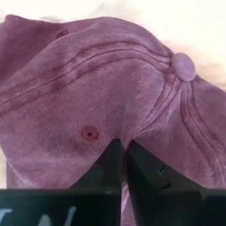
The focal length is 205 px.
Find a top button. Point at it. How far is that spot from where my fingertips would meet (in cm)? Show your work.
Where the fingertips would meet: at (125, 150), depth ≈ 11.0 cm
Top button: at (184, 65), depth ≈ 12.3 cm
Forward = object depth − fingertip depth = 12.3 − 11.0 = 1.3 cm
Right of the fingertips ≈ 3.7 cm
Down from the fingertips ≈ -4.9 cm
Distance = √(forward² + right² + down²) = √(1.3² + 3.7² + (-4.9)²) = 6.3 cm
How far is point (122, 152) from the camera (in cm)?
8.8
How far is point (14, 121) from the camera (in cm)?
10.9
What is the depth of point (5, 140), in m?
0.110
